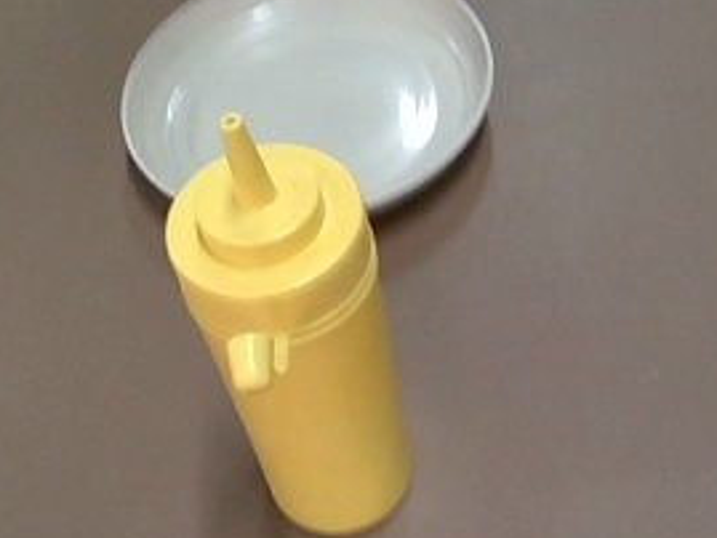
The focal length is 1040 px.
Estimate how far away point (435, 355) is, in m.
0.473
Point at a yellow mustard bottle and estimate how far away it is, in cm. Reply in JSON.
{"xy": [267, 233], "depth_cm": 29.4}
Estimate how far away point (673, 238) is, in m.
0.492
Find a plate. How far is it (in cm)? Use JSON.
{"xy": [350, 57], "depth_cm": 57.9}
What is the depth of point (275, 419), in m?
0.355
